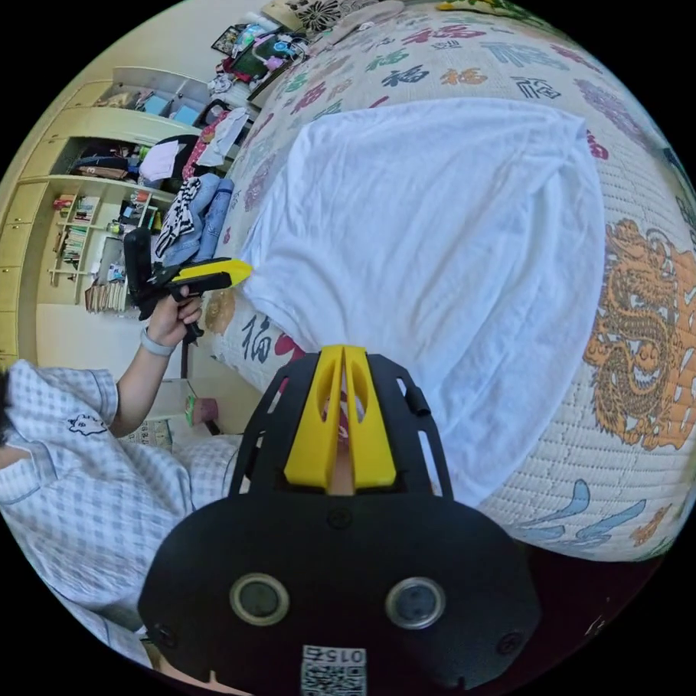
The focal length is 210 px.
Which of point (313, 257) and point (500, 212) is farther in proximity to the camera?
point (313, 257)

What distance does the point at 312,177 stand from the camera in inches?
9.52

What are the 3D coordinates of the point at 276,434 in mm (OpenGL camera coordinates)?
(-25, -30, -69)

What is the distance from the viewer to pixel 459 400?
131mm

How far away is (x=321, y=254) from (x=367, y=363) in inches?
6.38

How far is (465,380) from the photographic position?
0.129 meters

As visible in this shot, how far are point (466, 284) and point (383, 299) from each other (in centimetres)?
6.6

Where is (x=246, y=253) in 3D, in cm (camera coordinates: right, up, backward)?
(-18.3, 17.4, -34.6)

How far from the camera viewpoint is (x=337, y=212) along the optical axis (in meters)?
0.209

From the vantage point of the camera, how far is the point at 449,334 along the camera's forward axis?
13.7cm

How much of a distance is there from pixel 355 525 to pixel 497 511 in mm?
150

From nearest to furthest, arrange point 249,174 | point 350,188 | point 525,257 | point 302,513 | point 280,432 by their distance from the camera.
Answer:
1. point 302,513
2. point 280,432
3. point 525,257
4. point 350,188
5. point 249,174

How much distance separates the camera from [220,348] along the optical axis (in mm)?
400

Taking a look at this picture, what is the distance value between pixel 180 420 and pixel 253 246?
6.349 ft

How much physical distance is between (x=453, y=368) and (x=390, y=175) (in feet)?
0.609

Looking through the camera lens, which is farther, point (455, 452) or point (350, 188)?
point (350, 188)

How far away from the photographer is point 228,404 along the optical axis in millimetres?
1465

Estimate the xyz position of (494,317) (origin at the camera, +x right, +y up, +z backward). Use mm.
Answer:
(94, 20, -119)

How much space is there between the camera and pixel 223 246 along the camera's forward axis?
17.50 inches

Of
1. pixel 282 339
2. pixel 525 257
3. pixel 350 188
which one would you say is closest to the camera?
pixel 525 257

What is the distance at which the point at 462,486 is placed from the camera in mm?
125

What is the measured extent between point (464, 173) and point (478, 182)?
1.7 cm

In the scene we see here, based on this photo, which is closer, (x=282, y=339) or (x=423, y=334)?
(x=423, y=334)
